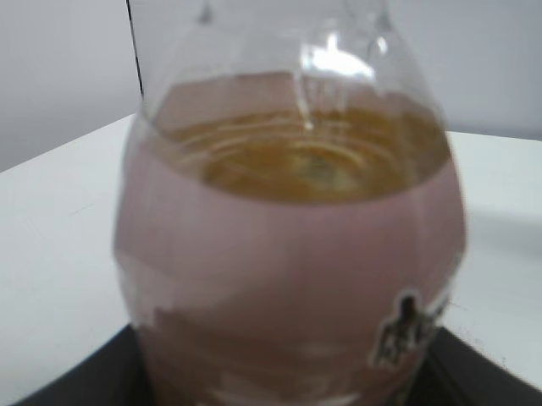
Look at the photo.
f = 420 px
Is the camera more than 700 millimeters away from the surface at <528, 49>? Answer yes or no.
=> No
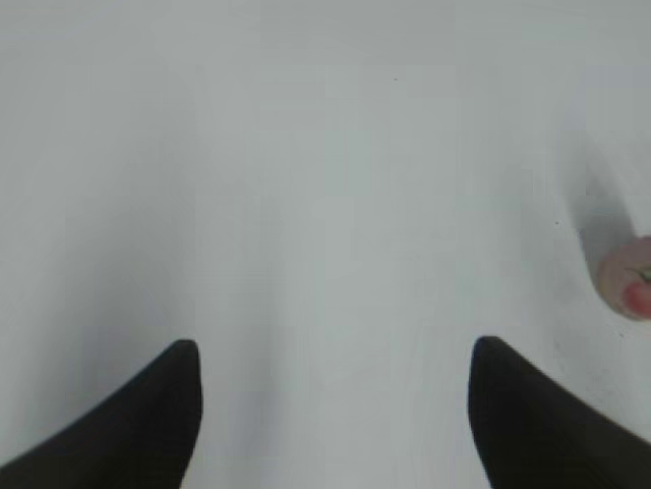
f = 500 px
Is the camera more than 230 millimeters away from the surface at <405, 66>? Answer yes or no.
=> Yes
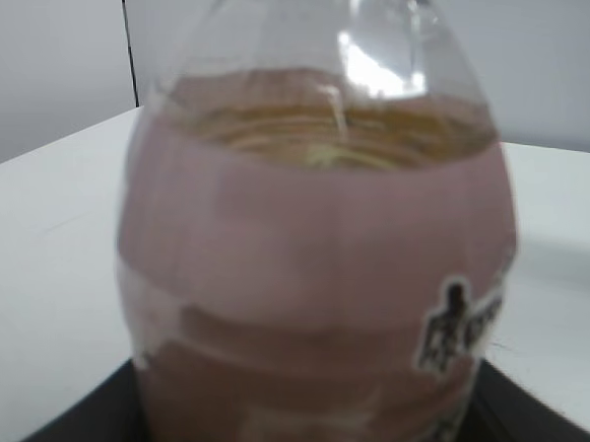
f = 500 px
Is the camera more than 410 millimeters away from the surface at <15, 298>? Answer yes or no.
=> No
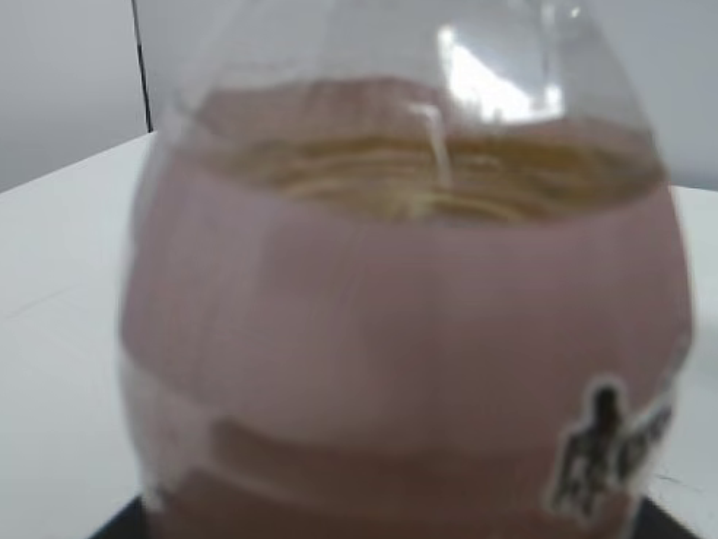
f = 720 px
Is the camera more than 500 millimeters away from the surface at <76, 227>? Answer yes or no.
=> No
